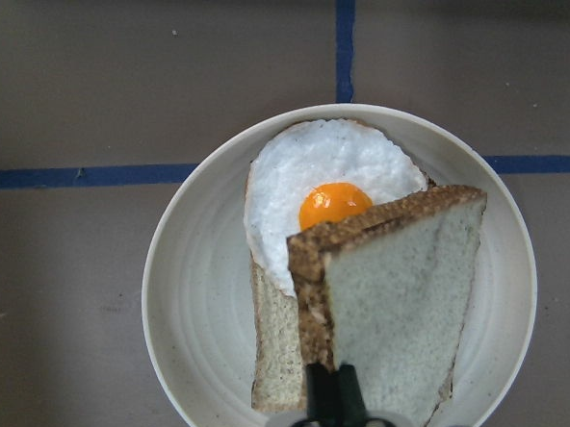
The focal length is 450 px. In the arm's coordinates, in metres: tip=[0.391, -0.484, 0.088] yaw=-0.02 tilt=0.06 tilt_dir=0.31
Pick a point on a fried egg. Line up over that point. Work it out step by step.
Fried egg: at (323, 188)
Where the gripper would land: (309, 318)
Offset right in the picture ≈ 0.006 m
Offset up in the picture ≈ 0.072 m
Picture right, in the arm's axes = (cos(yaw), sin(yaw)) = (cos(-0.02), sin(-0.02)) = (1.000, -0.020)
Picture up, in the arm's axes = (-sin(yaw), cos(yaw)) = (0.020, 1.000)
Move = offset right × picture right + offset up × picture up = 0.006 × (1.000, -0.020) + 0.072 × (0.020, 1.000) = (0.007, 0.072) m
Target = tip + move = (0.391, -0.484) + (0.007, 0.072) = (0.398, -0.412) m
Distance to move = √(0.007² + 0.072²) = 0.072 m
Lined up before moving (within 0.02 m)? 0.072 ≥ 0.02, so no
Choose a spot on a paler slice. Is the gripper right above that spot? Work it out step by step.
Paler slice: at (275, 366)
Where the gripper would land: (309, 318)
Offset right in the picture ≈ -0.020 m
Offset up in the picture ≈ -0.019 m
Picture right, in the arm's axes = (cos(yaw), sin(yaw)) = (cos(-0.02), sin(-0.02)) = (1.000, -0.020)
Picture up, in the arm's axes = (-sin(yaw), cos(yaw)) = (0.020, 1.000)
Move = offset right × picture right + offset up × picture up = -0.020 × (1.000, -0.020) + (-0.019) × (0.020, 1.000) = (-0.020, -0.019) m
Target = tip + move = (0.391, -0.484) + (-0.020, -0.019) = (0.371, -0.503) m
Distance to move = √((-0.020)² + (-0.019)²) = 0.028 m
Lined up (within 0.02 m)? 0.028 ≥ 0.02, so no
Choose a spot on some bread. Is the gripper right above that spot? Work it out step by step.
Bread: at (401, 288)
Where the gripper would land: (309, 318)
Offset right in the picture ≈ 0.024 m
Offset up in the picture ≈ 0.038 m
Picture right, in the arm's axes = (cos(yaw), sin(yaw)) = (cos(-0.02), sin(-0.02)) = (1.000, -0.020)
Picture up, in the arm's axes = (-sin(yaw), cos(yaw)) = (0.020, 1.000)
Move = offset right × picture right + offset up × picture up = 0.024 × (1.000, -0.020) + 0.038 × (0.020, 1.000) = (0.025, 0.038) m
Target = tip + move = (0.391, -0.484) + (0.025, 0.038) = (0.416, -0.446) m
Distance to move = √(0.025² + 0.038²) = 0.045 m
Lined up (within 0.02 m)? 0.045 ≥ 0.02, so no
